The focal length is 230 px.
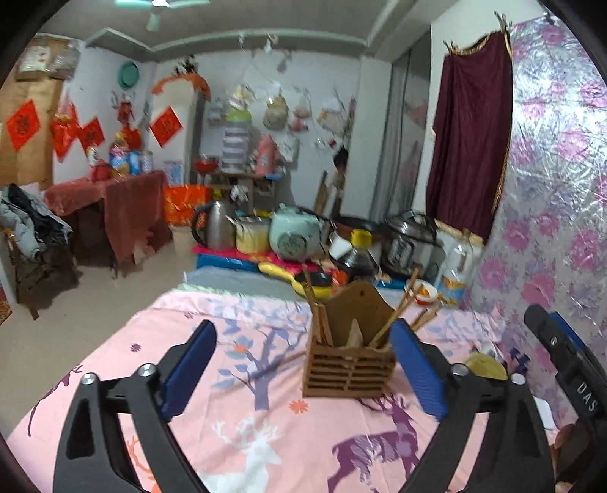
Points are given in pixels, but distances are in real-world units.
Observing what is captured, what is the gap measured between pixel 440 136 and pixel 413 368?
122.0 cm

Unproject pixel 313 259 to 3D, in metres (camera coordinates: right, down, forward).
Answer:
(0.038, 0.006, 1.015)

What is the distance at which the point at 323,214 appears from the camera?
7.936ft

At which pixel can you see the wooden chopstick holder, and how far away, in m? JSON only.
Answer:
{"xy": [349, 353], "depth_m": 0.319}

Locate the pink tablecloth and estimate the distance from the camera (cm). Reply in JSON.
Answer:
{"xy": [235, 417], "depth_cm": 27.8}

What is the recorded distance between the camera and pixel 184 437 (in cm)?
21.8

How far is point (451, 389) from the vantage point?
0.207ft

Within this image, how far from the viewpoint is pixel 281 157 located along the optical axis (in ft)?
7.12

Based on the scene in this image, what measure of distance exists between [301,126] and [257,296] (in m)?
2.09

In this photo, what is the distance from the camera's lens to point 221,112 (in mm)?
2029

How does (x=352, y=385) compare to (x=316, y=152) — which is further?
(x=316, y=152)

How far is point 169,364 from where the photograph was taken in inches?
2.95

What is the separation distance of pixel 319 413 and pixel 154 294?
4.902ft

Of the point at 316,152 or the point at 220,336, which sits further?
the point at 316,152

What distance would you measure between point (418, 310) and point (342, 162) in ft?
6.34

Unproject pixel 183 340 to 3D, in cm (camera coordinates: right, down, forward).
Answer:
(-25.6, 17.4, 42.2)

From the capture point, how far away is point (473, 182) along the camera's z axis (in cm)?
72.8

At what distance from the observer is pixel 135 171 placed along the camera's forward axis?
53.81 inches

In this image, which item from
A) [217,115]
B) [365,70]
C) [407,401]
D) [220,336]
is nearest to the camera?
[407,401]
